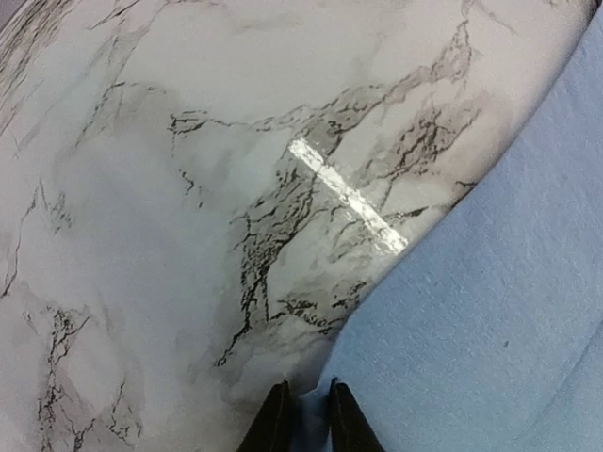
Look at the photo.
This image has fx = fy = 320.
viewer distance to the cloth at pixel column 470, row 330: 9.3 cm
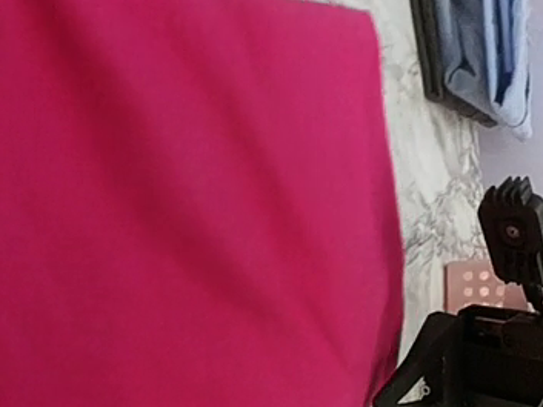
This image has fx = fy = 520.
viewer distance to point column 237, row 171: 18.3 cm
